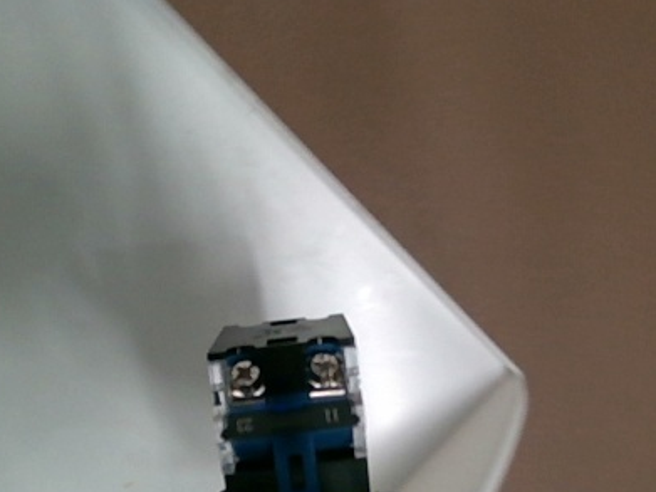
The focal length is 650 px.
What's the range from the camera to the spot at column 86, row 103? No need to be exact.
228mm

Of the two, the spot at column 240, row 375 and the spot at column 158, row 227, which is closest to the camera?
The spot at column 240, row 375

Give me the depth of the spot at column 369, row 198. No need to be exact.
315mm

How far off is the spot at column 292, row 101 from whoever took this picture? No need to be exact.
307mm

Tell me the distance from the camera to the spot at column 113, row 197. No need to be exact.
231mm

